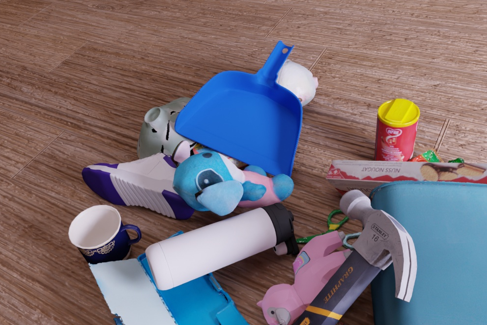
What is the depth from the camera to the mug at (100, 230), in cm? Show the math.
Opposite edges: (77, 215), (127, 257)
Real size across the view ≈ 11.0 cm
Size in the image = sqrt((127 - 77)^2 + (257 - 215)^2) = 65 px
Focal length ≈ 450 px
Distance = focal length * real size / size in the image = 450 * 11.0 / 65 = 76.2 cm
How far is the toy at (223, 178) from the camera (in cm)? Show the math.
Opposite edges: (172, 154), (290, 195)
Real size across the view ≈ 21.0 cm
Size in the image = sqrt((290 - 172)^2 + (195 - 154)^2) = 125 px
Distance = focal length * real size / size in the image = 450 * 21.0 / 125 = 75.6 cm
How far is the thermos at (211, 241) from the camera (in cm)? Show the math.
Opposite edges: (149, 266), (293, 226)
Real size across the view ≈ 22.7 cm
Size in the image = sqrt((293 - 149)^2 + (266 - 226)^2) = 149 px
Distance = focal length * real size / size in the image = 450 * 22.7 / 149 = 68.6 cm
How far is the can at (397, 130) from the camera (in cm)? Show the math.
Opposite edges: (397, 98), (397, 161)
Real size across the view ≈ 11.1 cm
Size in the image = 161 - 98 = 63 px
Distance = focal length * real size / size in the image = 450 * 11.1 / 63 = 79.3 cm
